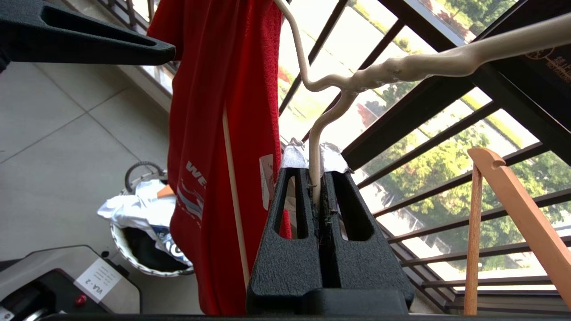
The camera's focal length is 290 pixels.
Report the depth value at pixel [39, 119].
137.1 cm
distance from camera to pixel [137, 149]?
143.8 cm
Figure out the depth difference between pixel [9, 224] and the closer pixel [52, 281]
24.8 cm
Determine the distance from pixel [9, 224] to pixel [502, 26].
174.2 cm
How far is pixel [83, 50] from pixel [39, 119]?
165.0 cm
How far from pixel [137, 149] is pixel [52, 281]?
68.1 cm
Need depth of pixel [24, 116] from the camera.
135.8 cm
